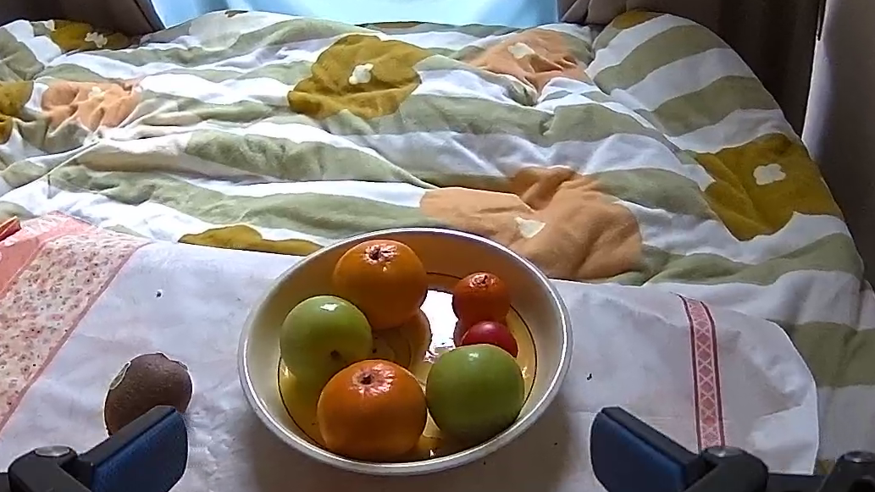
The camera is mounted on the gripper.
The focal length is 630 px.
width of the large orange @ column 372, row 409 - 5.7 centimetres
